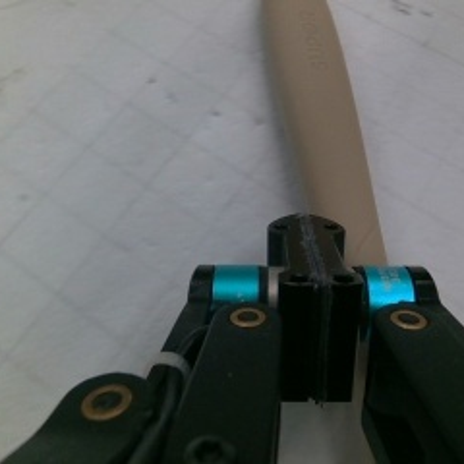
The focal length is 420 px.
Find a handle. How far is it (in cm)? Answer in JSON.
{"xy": [319, 116], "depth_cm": 11.5}
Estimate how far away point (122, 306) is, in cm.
11.5
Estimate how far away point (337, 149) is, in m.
0.107
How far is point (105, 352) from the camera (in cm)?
11.1
